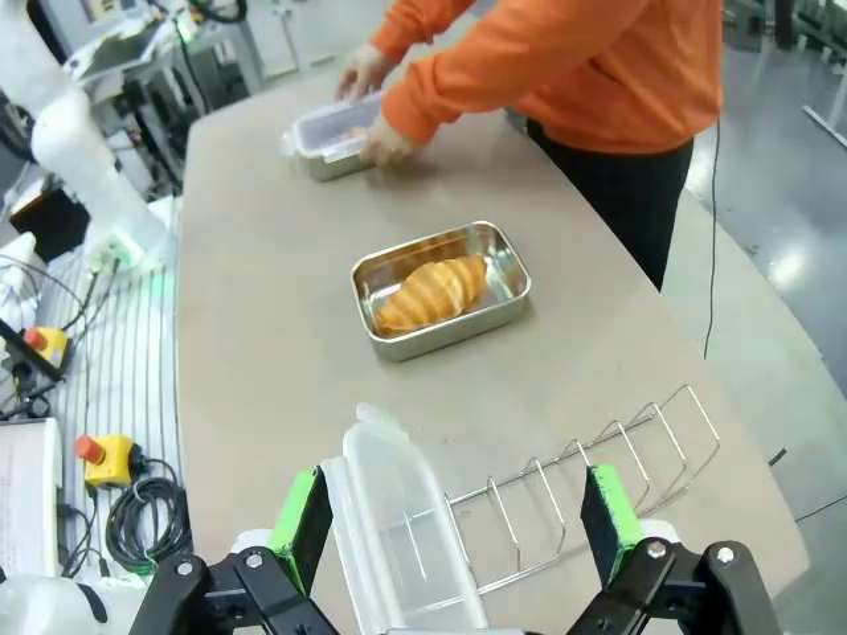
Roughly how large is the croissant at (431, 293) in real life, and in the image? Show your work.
True span: about 12.8 cm
Edges: (378, 312), (485, 274)
Span in the image = sqrt((485 - 378)^2 + (312 - 274)^2) = 114 px
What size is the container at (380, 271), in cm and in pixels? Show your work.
True span: about 19.5 cm
Edges: (361, 316), (522, 262)
Span in the image = sqrt((522 - 361)^2 + (316 - 262)^2) = 170 px
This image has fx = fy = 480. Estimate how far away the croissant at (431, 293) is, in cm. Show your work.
Depth = focal length * true span / span in the image = 480 * 12.8 / 114 = 53.9 cm
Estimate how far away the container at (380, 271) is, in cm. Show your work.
Depth = focal length * true span / span in the image = 480 * 19.5 / 170 = 55.1 cm
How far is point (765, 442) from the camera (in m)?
1.041
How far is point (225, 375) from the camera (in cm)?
57.8
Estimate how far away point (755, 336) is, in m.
1.220
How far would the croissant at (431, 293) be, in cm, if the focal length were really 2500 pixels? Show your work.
Depth = focal length * true span / span in the image = 2500 * 12.8 / 114 = 280.7 cm
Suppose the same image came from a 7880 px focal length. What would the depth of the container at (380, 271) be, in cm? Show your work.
Depth = focal length * true span / span in the image = 7880 * 19.5 / 170 = 903.9 cm
